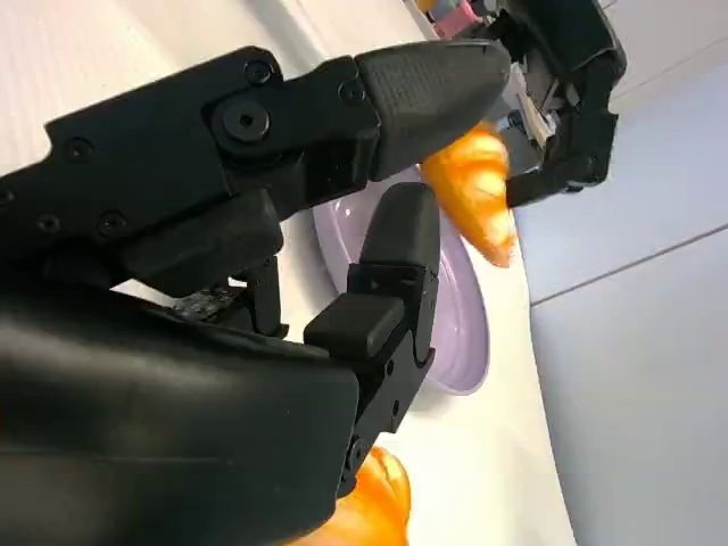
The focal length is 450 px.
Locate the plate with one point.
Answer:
(455,330)

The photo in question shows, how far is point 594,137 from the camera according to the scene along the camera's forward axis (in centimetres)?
22.9

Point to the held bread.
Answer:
(478, 192)
